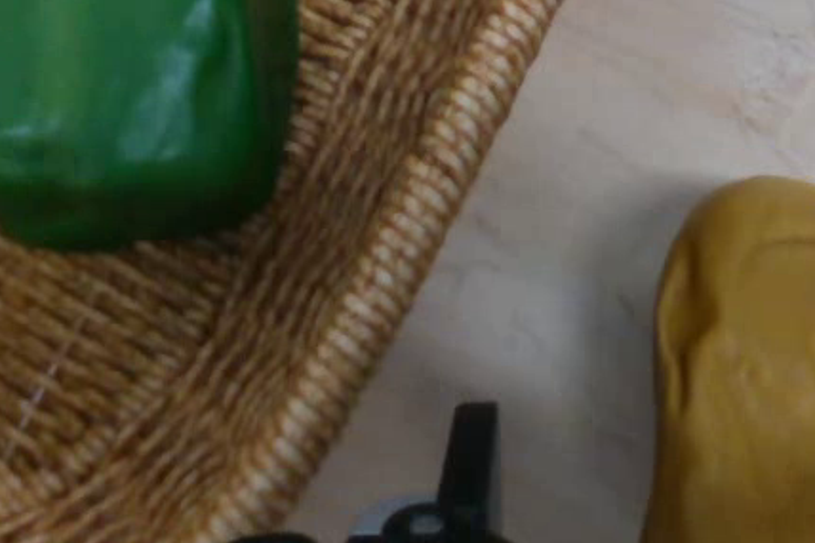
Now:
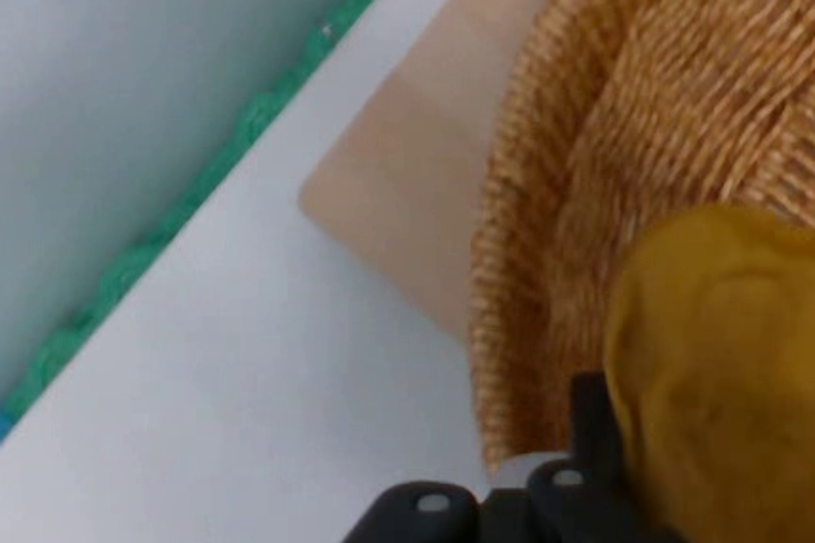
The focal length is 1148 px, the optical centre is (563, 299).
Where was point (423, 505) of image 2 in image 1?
on the gripper
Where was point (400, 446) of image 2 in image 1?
out of view
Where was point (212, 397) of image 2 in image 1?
out of view
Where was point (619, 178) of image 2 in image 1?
out of view
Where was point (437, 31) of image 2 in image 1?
out of view
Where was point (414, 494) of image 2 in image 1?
on the gripper
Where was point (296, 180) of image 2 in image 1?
out of view
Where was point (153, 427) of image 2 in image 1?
out of view
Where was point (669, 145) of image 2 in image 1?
out of view
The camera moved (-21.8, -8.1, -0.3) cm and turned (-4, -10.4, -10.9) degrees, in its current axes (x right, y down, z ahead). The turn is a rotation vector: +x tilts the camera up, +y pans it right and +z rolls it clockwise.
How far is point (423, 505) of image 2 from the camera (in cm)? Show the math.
Match in image 1: it moves with the camera, so can't triangulate
Depth by eye ~ 14.3 cm
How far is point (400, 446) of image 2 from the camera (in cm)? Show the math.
Match in image 1: out of view, so can't triangulate
Depth by eye ~ 31.3 cm
